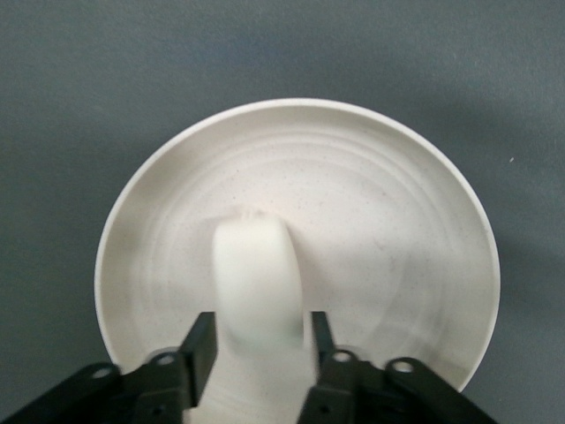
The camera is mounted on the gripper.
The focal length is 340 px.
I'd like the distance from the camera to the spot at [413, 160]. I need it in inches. roughly 6.3 inches
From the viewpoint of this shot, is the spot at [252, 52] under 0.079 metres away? no
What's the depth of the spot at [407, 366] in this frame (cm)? roughly 10.8 centimetres
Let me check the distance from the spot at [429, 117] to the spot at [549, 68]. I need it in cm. roughly 6.1 centimetres
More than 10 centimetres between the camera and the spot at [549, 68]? yes
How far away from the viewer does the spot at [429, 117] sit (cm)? roughly 17.1 centimetres
